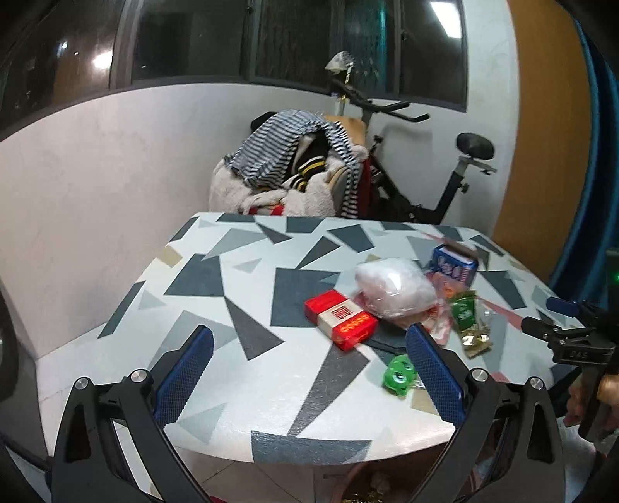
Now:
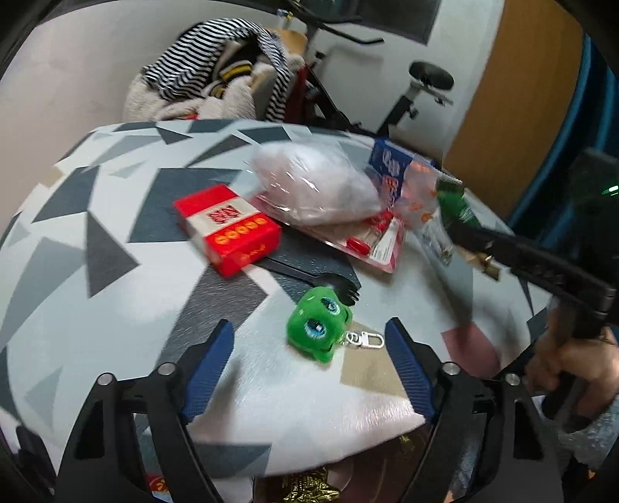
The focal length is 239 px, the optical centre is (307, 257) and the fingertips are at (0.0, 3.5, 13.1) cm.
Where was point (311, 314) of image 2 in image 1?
[396, 369]
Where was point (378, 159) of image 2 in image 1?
[436, 263]
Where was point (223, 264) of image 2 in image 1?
[344, 344]
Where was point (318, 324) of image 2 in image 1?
[400, 375]
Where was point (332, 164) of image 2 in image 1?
[407, 279]
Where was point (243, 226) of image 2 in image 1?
[355, 320]
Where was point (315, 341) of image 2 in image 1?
[398, 384]
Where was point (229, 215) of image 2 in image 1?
[345, 313]
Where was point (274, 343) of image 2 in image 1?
[373, 387]
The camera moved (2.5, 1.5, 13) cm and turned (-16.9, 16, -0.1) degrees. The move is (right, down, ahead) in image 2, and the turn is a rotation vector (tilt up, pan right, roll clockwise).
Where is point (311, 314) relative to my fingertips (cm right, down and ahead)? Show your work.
Same point in image 1: (396, 369)
Lens distortion: too large to triangulate
Depth ≈ 14.2 cm
Right of the camera = (x - centre x) · depth / focal length = (311 - 307) · 14.2 / 239 = 0.2 cm
Down from the camera = (y - centre y) · depth / focal length = (314 - 257) · 14.2 / 239 = 3.4 cm
From the fingertips = (right, down, depth) - fingertips = (0.2, 3.4, 14.2) - (0.0, 3.5, 13.1) = (0.2, -0.1, 1.1) cm
If I closed now, would that point be between the fingertips? maybe
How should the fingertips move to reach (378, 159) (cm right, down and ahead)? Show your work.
Same point in image 1: (436, 263)
Lens distortion: too large to triangulate
Depth ≈ 26.2 cm
Right of the camera ≈ 8.6 cm
Down from the camera ≈ -11.7 cm
From the fingertips = (right, down, depth) - fingertips = (8.6, -11.7, 26.2) - (0.0, 3.5, 13.1) = (8.6, -15.2, 13.1) cm
If I closed now, would that point be between the fingertips? no
